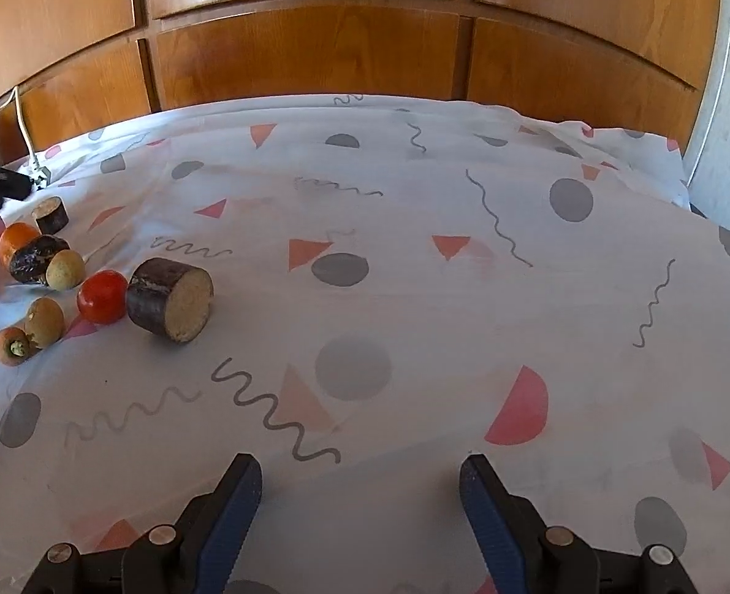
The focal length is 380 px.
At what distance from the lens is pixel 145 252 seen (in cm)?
21.6

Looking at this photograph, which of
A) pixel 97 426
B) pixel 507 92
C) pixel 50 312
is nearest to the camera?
pixel 97 426

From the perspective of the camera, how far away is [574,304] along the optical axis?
0.604 ft

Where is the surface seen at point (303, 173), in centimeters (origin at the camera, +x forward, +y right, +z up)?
(29.0, -4.8, 10.0)

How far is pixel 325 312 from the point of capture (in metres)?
0.176

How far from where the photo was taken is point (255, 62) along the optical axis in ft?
1.259

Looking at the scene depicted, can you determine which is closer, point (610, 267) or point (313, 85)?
point (610, 267)

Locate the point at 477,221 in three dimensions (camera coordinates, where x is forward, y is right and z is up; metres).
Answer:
(0.241, 0.074, 0.052)

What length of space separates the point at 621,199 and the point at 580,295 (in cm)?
8.9

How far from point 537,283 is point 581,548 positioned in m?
0.159

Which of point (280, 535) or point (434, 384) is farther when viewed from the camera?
point (434, 384)

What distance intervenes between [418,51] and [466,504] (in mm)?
457

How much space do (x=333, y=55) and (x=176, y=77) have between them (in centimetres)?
19.9

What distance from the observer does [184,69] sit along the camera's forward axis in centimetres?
37.7

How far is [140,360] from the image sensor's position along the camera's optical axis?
0.150 m

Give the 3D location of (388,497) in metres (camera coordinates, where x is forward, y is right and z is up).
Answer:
(0.109, 0.008, -0.064)

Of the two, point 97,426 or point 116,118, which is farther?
point 116,118

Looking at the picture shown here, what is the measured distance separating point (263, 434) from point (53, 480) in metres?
0.096

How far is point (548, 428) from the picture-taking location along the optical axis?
0.422 feet

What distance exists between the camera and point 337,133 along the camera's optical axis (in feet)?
1.033

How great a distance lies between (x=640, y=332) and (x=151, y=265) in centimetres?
25.1

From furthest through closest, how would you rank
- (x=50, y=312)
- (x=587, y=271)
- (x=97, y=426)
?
(x=587, y=271), (x=50, y=312), (x=97, y=426)

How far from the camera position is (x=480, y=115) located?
402 mm
